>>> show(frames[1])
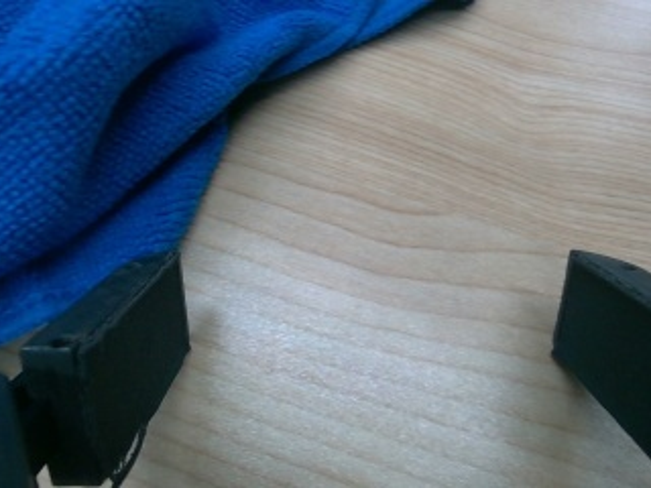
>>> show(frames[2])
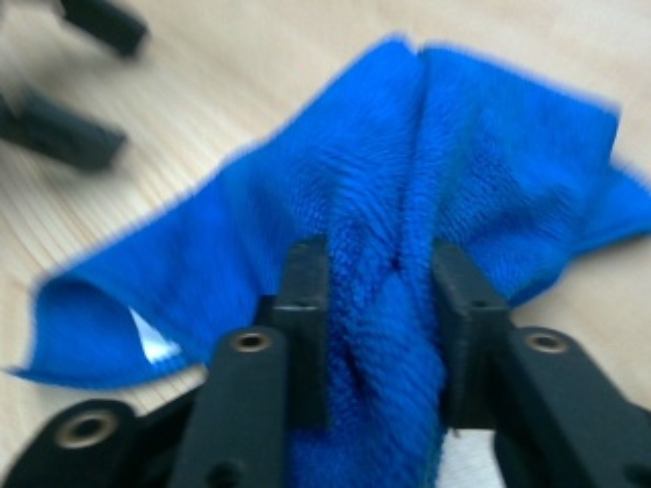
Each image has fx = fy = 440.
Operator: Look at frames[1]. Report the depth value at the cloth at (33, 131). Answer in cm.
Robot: 8.2 cm
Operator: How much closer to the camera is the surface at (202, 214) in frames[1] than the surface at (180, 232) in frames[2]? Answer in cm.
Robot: 3.9 cm
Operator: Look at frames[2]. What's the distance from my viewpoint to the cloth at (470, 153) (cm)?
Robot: 11.7 cm
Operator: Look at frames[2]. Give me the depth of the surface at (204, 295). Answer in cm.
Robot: 13.8 cm
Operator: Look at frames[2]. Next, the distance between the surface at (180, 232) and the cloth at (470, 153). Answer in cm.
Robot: 10.0 cm
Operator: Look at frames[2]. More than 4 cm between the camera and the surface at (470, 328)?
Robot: yes
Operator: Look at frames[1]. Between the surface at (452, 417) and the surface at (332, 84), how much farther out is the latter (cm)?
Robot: 4.7 cm
